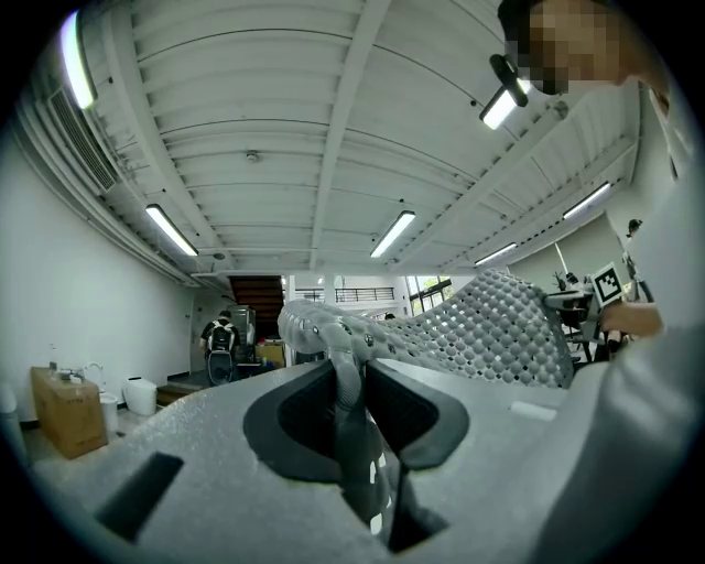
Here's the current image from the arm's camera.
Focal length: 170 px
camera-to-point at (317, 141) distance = 1.22 m
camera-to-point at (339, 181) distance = 1.69 m
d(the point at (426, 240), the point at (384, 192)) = 1.31 m
